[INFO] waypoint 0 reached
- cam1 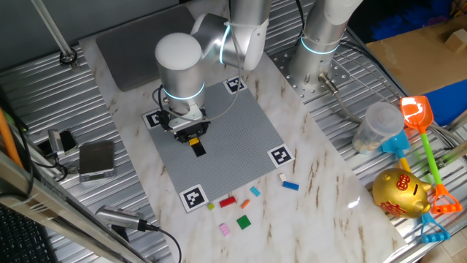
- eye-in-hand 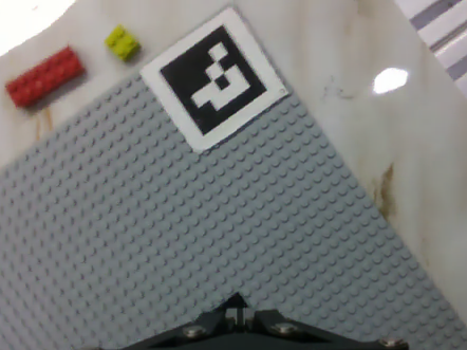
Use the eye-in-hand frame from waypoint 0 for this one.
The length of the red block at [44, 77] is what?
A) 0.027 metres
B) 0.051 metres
B) 0.051 metres
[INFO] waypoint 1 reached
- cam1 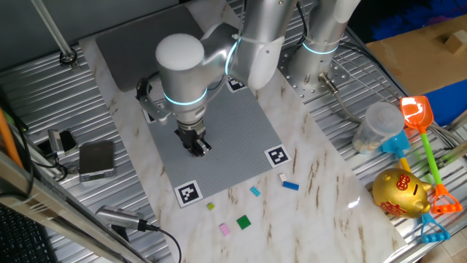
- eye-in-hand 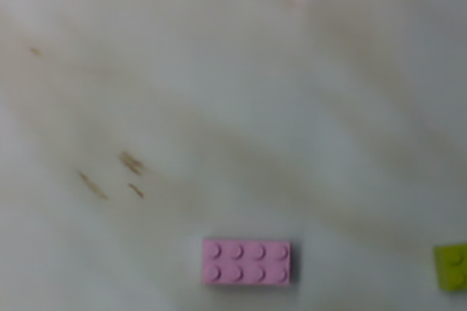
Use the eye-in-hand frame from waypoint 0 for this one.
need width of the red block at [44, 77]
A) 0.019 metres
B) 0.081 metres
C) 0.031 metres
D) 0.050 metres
A) 0.019 metres
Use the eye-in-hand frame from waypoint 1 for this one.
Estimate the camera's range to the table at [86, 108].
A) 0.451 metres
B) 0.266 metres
B) 0.266 metres
